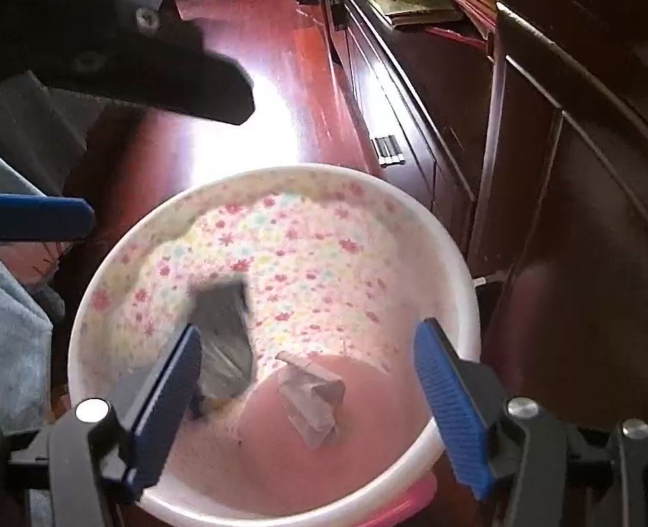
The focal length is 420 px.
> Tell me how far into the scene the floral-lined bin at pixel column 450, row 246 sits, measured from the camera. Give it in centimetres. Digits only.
20.5
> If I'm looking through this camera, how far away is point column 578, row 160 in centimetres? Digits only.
14.8
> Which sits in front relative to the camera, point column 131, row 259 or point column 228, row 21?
point column 131, row 259
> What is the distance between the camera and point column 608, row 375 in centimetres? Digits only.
15.8
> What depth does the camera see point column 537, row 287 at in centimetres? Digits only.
22.0
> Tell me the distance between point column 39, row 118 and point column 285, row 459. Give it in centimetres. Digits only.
80.8
